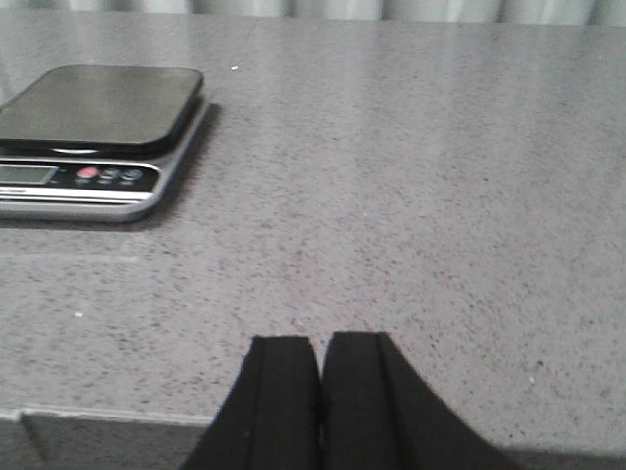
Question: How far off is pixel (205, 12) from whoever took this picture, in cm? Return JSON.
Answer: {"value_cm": 76.7}

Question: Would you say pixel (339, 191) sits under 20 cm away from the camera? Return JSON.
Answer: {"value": false}

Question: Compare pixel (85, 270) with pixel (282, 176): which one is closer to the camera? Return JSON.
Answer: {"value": "pixel (85, 270)"}

